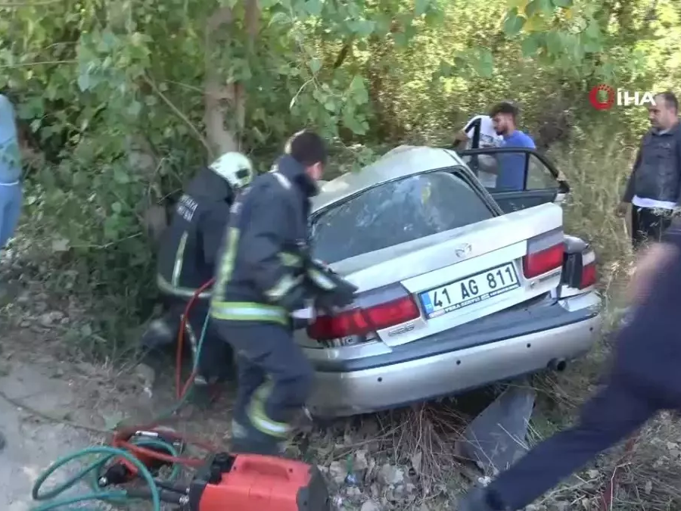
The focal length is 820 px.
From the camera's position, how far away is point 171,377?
5059mm

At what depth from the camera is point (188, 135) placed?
18.4 feet

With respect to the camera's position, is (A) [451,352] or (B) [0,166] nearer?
(A) [451,352]

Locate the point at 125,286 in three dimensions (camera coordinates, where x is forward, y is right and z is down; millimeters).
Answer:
(5678, -1502, 217)

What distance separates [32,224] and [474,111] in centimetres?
609

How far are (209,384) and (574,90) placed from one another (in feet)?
25.6

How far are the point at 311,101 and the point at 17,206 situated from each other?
2124 millimetres

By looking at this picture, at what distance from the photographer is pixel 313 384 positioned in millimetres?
3760

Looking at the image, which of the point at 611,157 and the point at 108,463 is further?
the point at 611,157

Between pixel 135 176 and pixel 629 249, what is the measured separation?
11.9 feet

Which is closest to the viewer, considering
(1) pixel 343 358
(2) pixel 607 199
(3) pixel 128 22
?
(1) pixel 343 358

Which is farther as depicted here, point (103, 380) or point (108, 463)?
point (103, 380)

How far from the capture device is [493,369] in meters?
3.88

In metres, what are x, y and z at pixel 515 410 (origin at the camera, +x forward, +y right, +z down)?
(4.21, 0.89, 0.79)

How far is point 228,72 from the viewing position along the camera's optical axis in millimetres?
5062

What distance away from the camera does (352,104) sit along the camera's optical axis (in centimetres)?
492

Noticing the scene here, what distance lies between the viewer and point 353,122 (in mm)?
4992

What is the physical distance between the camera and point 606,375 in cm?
315

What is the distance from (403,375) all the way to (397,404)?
0.16 m

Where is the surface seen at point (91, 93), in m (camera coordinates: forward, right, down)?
(4.97, -1.53, -0.99)

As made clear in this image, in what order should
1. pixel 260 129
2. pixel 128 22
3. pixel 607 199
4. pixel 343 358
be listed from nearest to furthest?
pixel 343 358
pixel 128 22
pixel 260 129
pixel 607 199

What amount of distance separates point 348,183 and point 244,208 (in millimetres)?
1046

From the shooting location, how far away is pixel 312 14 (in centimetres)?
405
